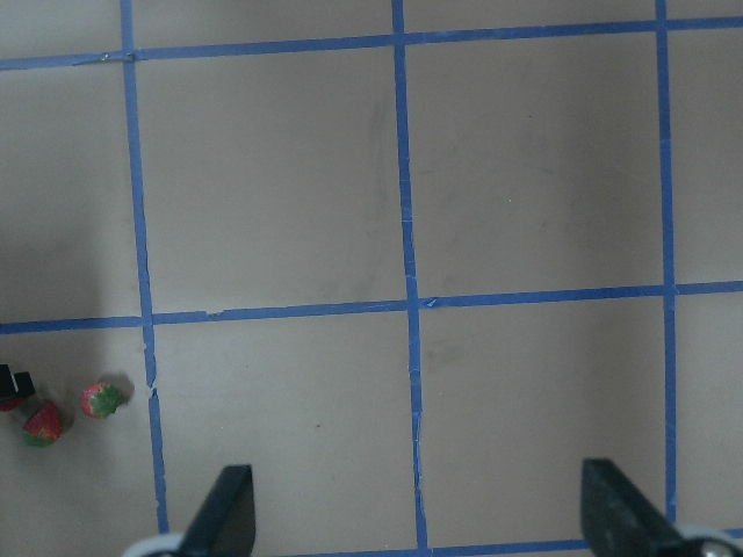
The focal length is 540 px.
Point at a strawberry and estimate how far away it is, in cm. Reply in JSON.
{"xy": [101, 399], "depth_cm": 46.8}
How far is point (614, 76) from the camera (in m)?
0.477
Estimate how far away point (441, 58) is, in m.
0.476
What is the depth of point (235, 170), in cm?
48.2
